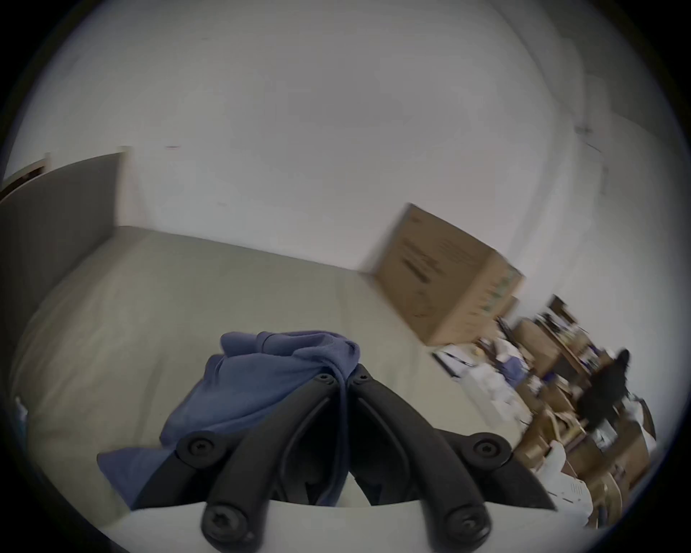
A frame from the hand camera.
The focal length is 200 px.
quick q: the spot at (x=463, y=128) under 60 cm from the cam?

Nope

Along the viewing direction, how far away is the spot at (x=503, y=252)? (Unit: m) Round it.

About 1.74 m

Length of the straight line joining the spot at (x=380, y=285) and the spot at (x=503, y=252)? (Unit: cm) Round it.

About 159 cm

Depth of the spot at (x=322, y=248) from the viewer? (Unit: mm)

About 1075 mm

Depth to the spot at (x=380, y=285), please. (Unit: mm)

About 1190 mm

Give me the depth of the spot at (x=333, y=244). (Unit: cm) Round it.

About 109 cm

